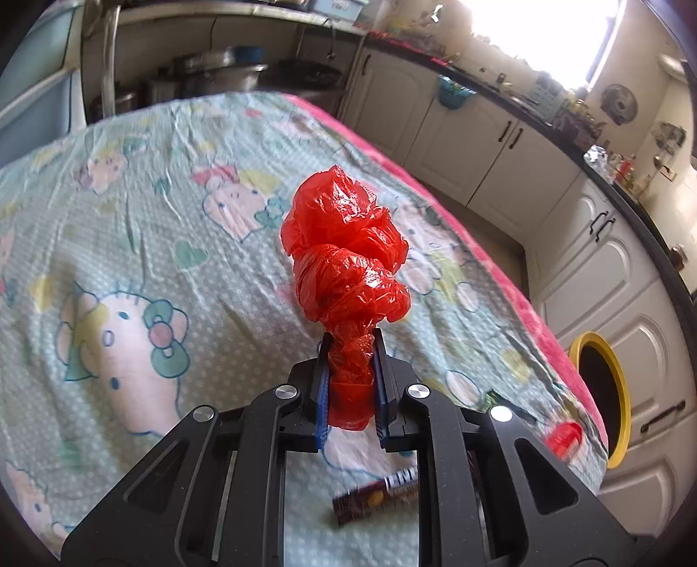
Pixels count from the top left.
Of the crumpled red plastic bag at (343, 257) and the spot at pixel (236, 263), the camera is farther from the spot at pixel (236, 263).
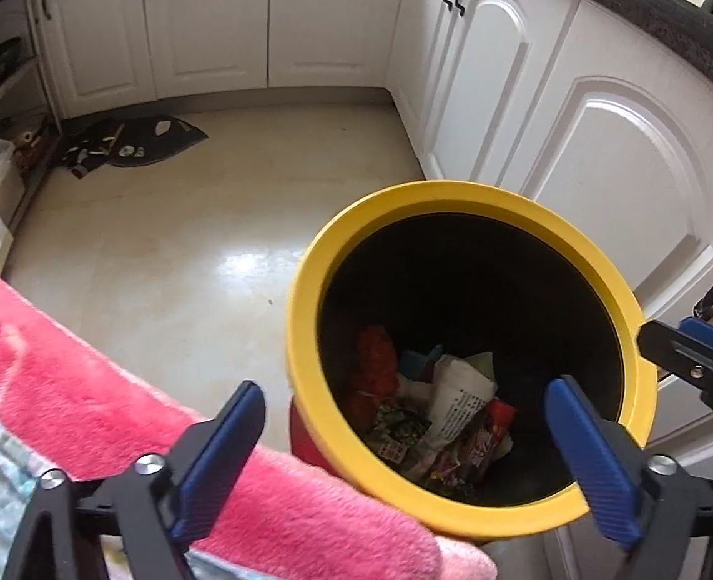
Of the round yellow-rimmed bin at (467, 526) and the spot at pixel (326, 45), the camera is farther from the spot at pixel (326, 45).
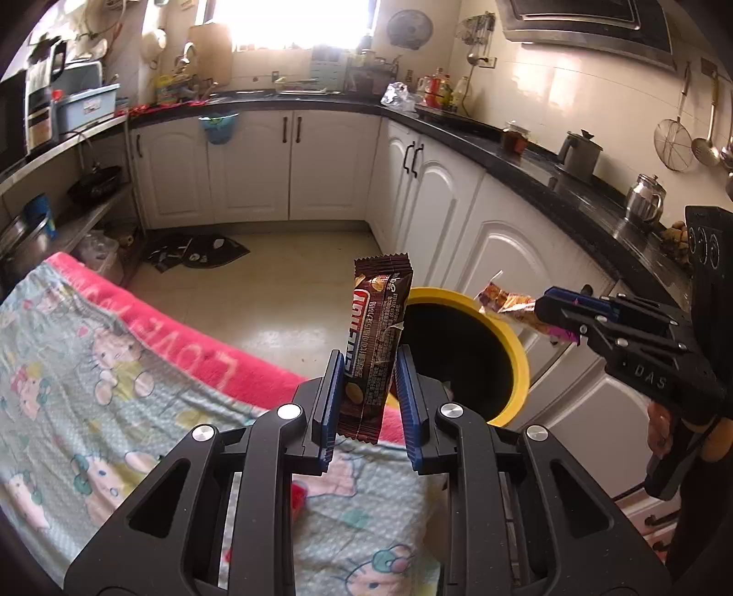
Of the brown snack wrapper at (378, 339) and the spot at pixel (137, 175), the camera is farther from the spot at pixel (137, 175).
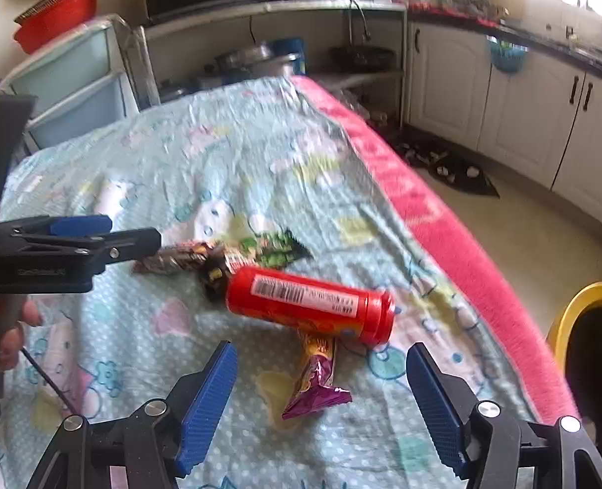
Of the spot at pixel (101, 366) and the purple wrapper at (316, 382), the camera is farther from the spot at pixel (101, 366).
